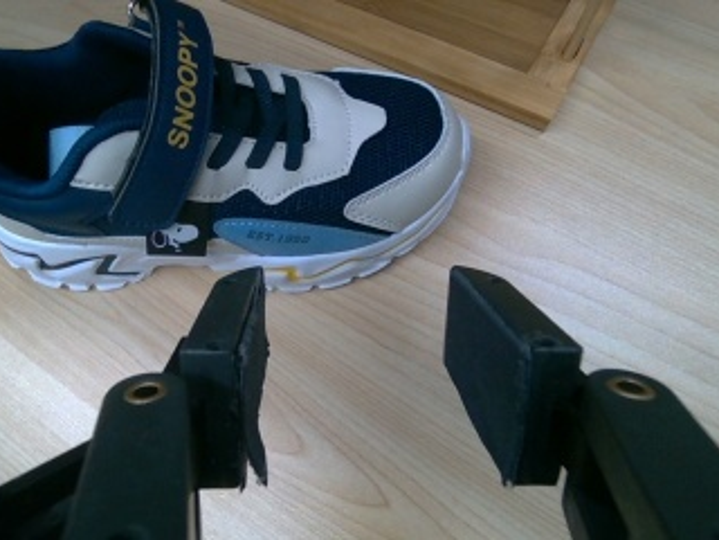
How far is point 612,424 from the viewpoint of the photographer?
6.3 cm

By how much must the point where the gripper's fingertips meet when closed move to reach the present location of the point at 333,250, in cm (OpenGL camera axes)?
(-1.0, 1.6, -8.8)

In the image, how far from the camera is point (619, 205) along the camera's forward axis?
0.233m

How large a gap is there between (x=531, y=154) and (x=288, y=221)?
0.426 ft

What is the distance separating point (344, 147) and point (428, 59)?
0.319 ft

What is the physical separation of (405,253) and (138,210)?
11.9 cm

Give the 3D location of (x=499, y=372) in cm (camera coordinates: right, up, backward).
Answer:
(2.2, -1.7, -8.1)

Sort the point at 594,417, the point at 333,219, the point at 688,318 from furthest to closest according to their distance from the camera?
the point at 688,318 → the point at 333,219 → the point at 594,417

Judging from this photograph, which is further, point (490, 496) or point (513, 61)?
point (513, 61)

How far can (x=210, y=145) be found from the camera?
0.167 metres

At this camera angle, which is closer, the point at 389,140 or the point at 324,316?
the point at 389,140

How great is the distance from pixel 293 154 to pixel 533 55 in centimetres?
15.2

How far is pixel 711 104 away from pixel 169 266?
273 mm

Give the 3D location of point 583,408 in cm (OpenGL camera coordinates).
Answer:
(3.1, -2.0, -7.2)

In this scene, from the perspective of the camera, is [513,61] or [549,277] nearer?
[549,277]

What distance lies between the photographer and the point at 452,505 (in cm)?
19.4

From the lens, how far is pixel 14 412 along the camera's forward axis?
0.210 meters

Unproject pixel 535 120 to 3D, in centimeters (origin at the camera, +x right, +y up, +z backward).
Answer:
(8.4, 7.2, -24.3)

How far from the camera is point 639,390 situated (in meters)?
0.071

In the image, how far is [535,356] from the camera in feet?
0.240

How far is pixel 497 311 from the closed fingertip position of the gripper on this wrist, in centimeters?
3.8

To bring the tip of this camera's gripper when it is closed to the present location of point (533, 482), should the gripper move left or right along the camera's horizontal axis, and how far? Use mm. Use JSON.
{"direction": "right", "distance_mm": 29}

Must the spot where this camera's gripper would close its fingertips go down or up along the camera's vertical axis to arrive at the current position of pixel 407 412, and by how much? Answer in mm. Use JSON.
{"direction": "down", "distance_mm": 51}

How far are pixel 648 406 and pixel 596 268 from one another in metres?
0.171

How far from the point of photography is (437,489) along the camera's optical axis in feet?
0.643

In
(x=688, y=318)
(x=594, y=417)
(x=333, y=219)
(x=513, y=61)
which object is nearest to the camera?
(x=594, y=417)

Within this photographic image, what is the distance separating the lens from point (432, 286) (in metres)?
0.223
